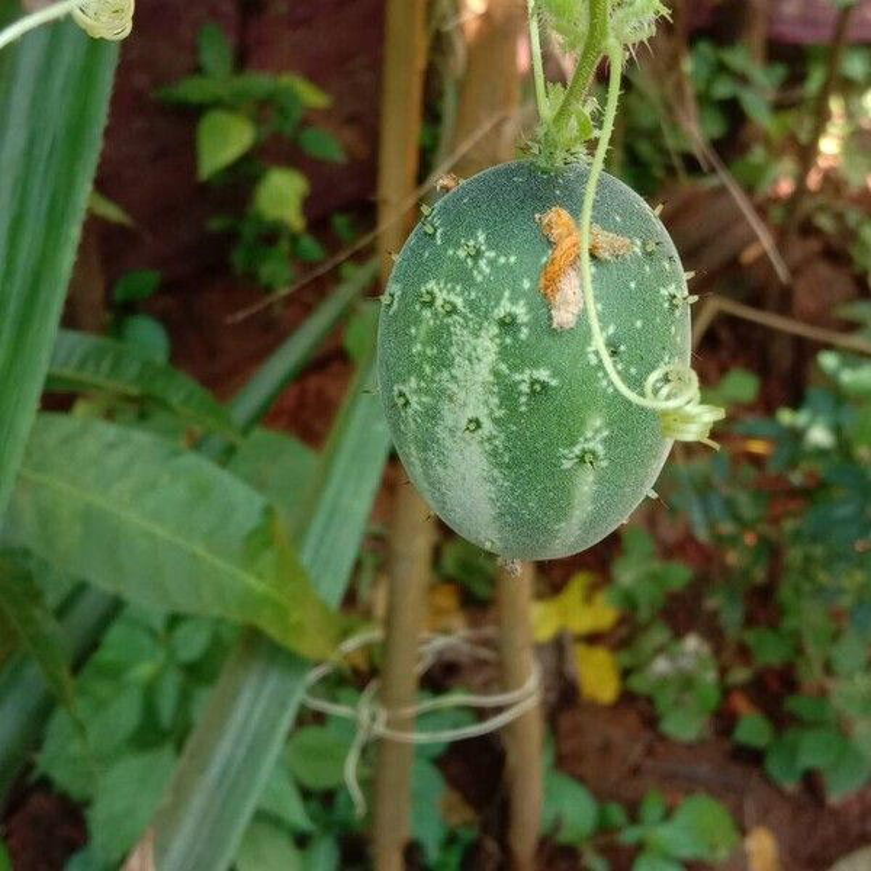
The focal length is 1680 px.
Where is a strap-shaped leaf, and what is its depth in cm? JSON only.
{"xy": [267, 668], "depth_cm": 34.2}
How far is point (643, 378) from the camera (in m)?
0.212
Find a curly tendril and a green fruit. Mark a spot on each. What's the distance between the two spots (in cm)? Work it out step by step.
Curly tendril: pixel (664, 379), depth ≈ 21.4 cm
Green fruit: pixel (521, 372), depth ≈ 20.8 cm
Difference in the image plane ≈ 1.9 cm
Depth difference = 21.4 - 20.8 = 0.6 cm
Total distance = √(difference in the image plane² + depth difference²) = √(1.9² + 0.6²) = 2.0 cm
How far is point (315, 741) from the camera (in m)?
0.458
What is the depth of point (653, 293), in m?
0.212
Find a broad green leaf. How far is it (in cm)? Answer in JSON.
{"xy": [163, 529], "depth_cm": 32.8}
